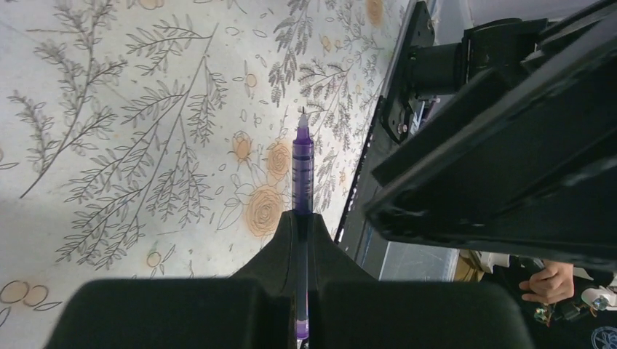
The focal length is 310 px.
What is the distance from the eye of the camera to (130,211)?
0.544 ft

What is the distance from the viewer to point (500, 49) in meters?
0.321

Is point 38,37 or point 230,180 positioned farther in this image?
point 230,180

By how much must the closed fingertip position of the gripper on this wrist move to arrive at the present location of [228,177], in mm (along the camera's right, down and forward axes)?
(-53, -19, 65)

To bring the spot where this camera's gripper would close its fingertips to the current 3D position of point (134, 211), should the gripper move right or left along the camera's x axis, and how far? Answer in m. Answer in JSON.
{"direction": "left", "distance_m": 0.092}

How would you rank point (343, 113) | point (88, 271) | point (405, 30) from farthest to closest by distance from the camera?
1. point (405, 30)
2. point (343, 113)
3. point (88, 271)

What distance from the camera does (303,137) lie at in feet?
0.443

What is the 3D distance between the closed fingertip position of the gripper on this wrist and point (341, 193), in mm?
184

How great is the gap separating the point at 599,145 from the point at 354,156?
0.878ft

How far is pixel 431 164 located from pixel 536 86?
0.102 ft

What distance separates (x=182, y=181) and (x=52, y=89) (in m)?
0.076

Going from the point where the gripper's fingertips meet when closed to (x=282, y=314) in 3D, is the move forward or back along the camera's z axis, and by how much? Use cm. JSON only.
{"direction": "back", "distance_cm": 10.1}

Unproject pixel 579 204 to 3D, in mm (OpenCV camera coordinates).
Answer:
(71, 7, 81)

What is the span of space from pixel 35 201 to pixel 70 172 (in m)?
0.018

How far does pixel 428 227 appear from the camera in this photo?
0.095 m

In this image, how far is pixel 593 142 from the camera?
77 millimetres

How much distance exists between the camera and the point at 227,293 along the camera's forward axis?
1.30 inches

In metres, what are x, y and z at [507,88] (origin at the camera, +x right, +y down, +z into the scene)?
(0.093, -0.042, 0.146)

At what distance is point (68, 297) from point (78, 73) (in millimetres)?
105

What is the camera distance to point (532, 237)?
0.087 meters

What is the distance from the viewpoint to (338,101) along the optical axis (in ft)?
1.013

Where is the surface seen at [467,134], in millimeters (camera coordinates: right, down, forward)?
(43, -12, 86)

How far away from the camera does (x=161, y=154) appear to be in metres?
0.176

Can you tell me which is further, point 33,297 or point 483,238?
point 33,297

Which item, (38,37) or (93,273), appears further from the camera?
(93,273)

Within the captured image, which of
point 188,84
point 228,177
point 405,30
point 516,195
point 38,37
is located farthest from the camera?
point 405,30

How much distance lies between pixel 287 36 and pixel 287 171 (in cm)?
10.7
